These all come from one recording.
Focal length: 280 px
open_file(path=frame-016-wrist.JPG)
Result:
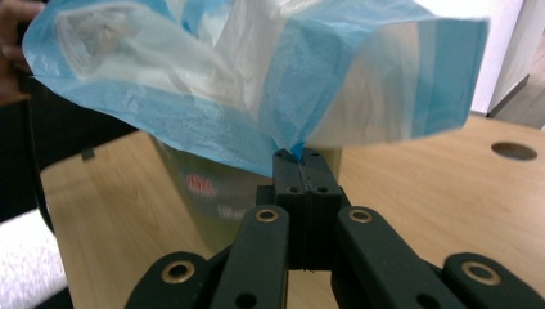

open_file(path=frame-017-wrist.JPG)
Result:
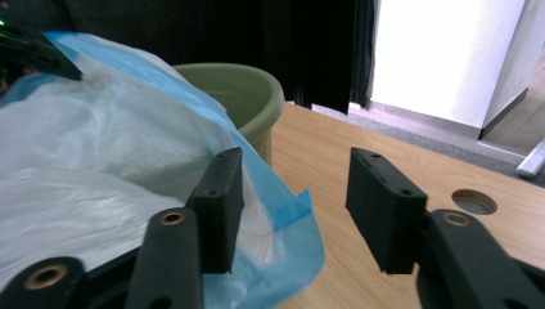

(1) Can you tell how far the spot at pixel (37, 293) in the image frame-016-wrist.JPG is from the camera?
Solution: It's roughly 1026mm from the lens.
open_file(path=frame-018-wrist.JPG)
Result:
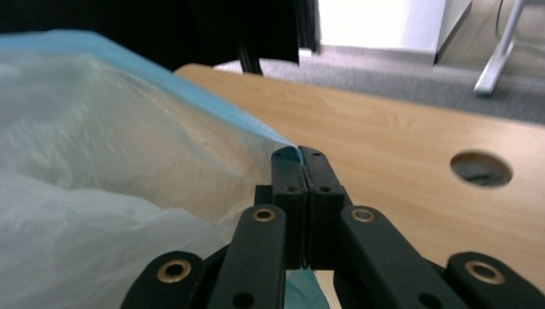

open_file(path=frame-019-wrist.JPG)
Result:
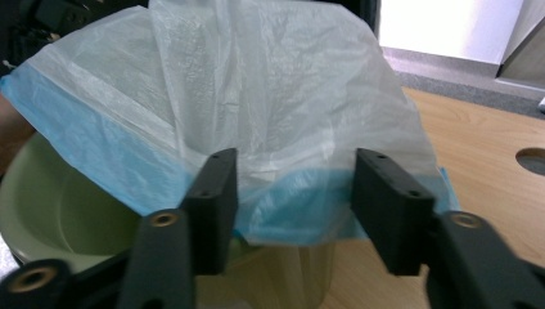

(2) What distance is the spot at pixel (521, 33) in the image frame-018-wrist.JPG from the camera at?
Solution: I'd estimate 1576mm.
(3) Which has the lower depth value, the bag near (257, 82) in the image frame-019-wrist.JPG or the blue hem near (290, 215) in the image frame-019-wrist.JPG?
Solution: The blue hem is closer.
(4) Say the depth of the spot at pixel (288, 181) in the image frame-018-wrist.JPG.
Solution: Looks like 86mm.
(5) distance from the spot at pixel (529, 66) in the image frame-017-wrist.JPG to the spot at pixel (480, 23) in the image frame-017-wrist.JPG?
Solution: Around 667mm.
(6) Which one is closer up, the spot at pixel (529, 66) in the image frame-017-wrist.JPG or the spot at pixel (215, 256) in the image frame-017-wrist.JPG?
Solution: The spot at pixel (215, 256) in the image frame-017-wrist.JPG, I think.
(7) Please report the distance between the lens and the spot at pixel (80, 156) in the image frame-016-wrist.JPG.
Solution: Maybe 520mm.
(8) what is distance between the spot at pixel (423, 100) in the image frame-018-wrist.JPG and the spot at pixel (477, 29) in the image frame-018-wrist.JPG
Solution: The distance is about 798mm.
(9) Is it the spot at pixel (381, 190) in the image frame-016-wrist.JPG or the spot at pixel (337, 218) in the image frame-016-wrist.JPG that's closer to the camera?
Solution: The spot at pixel (337, 218) in the image frame-016-wrist.JPG is the nearer one.
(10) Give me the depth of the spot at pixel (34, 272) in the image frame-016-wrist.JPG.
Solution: Depth: 1096mm.
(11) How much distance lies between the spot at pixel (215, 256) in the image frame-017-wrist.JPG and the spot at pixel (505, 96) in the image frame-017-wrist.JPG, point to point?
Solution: approx 2111mm
